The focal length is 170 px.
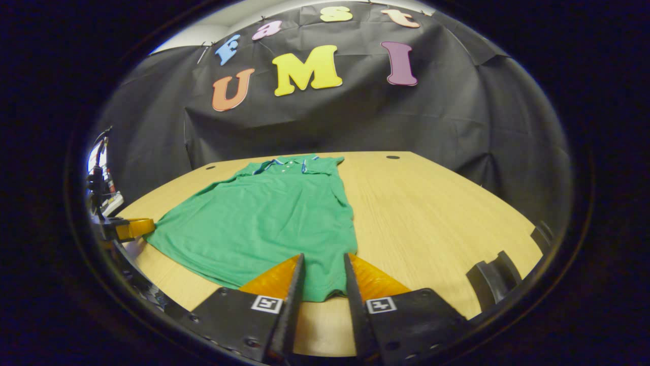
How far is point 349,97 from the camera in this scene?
0.630 m

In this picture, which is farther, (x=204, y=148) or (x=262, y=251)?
(x=204, y=148)

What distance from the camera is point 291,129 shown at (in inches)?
29.66

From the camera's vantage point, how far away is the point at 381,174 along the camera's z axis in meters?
0.428

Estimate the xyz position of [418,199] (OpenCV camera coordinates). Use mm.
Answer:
(179, 25, 281)

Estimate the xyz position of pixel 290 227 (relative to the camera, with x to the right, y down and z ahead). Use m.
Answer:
(-0.054, 0.067, 0.231)

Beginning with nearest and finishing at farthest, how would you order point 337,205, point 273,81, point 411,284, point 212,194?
point 411,284 → point 337,205 → point 212,194 → point 273,81

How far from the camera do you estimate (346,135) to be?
0.734m

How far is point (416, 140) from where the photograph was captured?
2.197ft

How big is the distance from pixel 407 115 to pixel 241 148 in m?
0.901

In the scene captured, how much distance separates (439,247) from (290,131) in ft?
2.606

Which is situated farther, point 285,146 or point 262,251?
point 285,146

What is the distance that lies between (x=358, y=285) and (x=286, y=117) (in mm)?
820

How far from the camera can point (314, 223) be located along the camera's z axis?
0.235 metres

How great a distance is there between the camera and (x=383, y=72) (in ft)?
1.712

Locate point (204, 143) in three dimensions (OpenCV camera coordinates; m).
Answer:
(-0.823, -0.337, 0.825)

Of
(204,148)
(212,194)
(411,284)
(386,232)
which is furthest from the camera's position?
(204,148)

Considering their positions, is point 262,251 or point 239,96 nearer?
point 262,251

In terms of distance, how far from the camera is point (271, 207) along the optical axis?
0.937 feet

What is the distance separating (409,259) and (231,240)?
23.7 centimetres

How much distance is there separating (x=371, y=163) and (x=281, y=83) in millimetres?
646

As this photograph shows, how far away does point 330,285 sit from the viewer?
4.94 inches

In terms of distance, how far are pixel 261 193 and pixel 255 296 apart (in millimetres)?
311
